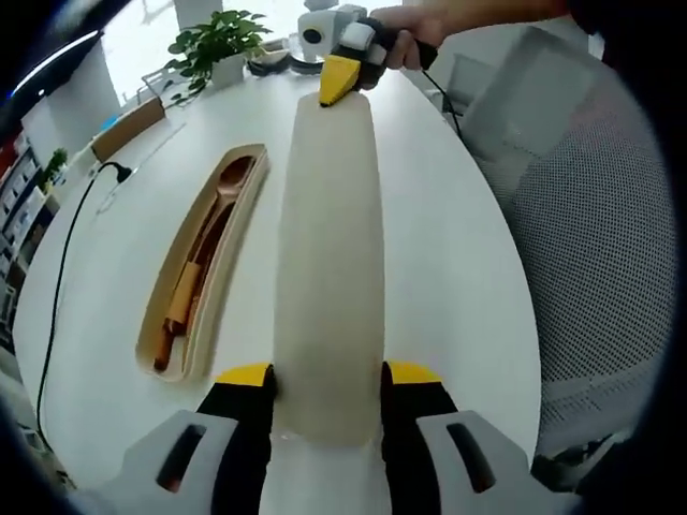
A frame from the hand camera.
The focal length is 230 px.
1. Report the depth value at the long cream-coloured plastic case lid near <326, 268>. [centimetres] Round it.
10 centimetres.
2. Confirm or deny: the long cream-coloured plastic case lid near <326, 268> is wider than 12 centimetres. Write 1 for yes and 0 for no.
0
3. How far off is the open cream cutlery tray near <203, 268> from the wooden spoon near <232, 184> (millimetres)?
87 millimetres.
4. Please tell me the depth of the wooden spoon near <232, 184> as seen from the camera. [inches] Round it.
7 inches.
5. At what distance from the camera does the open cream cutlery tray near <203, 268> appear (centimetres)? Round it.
15 centimetres.
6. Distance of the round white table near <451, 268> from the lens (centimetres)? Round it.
16 centimetres.
